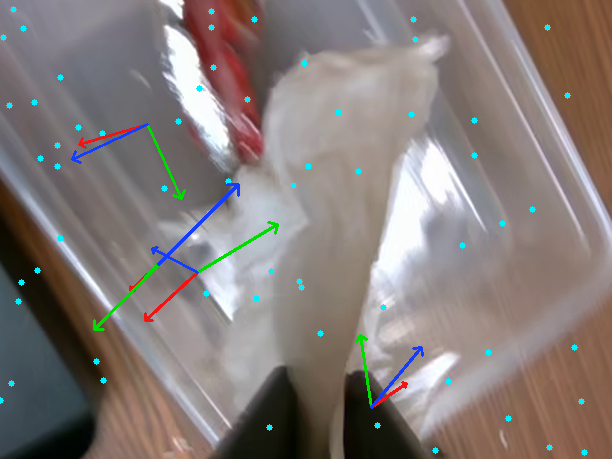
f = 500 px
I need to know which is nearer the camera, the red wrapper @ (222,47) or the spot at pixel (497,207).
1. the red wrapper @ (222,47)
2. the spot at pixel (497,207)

1.

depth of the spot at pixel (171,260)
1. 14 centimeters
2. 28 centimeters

2.

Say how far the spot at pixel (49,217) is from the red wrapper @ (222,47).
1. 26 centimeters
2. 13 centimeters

2.

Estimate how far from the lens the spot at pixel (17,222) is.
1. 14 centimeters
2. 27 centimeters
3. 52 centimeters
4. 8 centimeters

2.

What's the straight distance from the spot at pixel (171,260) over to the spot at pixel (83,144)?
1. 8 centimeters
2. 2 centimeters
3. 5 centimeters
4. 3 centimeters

1.

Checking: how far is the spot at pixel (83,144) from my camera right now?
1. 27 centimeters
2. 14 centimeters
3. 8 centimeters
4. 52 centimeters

1.

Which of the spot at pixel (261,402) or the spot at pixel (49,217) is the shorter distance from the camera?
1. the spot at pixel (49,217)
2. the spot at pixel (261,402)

2.

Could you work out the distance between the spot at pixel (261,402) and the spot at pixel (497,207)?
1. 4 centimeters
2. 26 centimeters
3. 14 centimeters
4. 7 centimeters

2.

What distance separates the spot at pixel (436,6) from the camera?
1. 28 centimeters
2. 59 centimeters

1.

